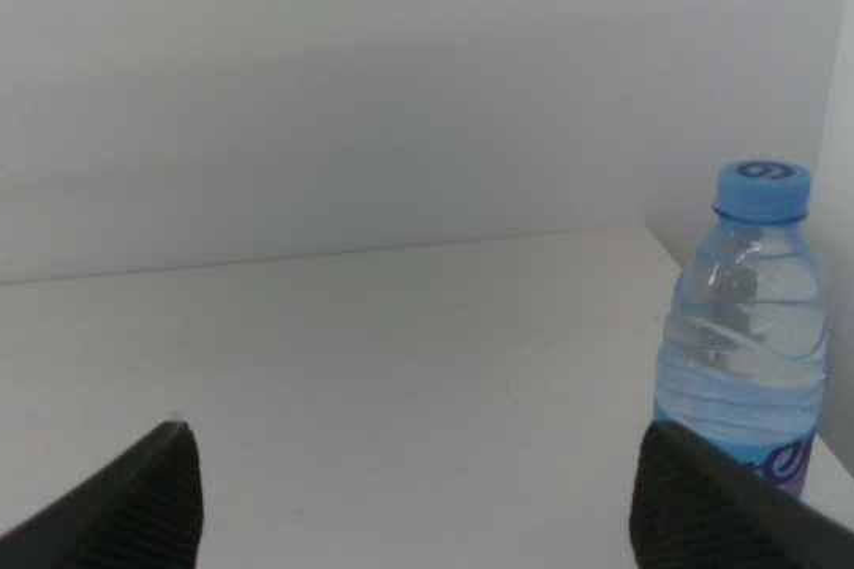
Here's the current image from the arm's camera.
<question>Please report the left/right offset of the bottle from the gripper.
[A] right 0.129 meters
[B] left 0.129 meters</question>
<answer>A</answer>
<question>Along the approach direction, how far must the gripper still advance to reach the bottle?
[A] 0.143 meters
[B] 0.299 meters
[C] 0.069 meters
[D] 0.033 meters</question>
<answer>A</answer>
